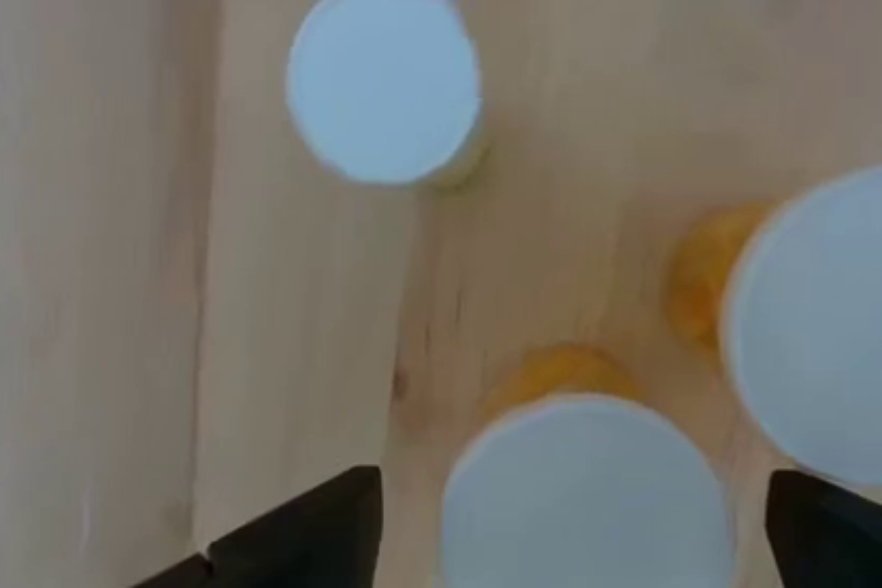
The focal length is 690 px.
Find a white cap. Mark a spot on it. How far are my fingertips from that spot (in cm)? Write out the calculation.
Where the fingertips would meet: at (586, 505), depth ≈ 11.0 cm
White cap: at (586, 520), depth ≈ 10.3 cm
Ahead = object depth - fingertip depth = 10.3 - 11.0 = -0.7 cm
Right of the fingertips ≈ 0.0 cm
Down from the fingertips ≈ 0.1 cm
Total distance = √(ahead² + right² + down²) = √((-0.7)² + 0.0² + 0.1²) = 0.7 cm
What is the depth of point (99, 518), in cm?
17.2
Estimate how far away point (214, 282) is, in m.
0.160
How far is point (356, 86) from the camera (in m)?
0.093
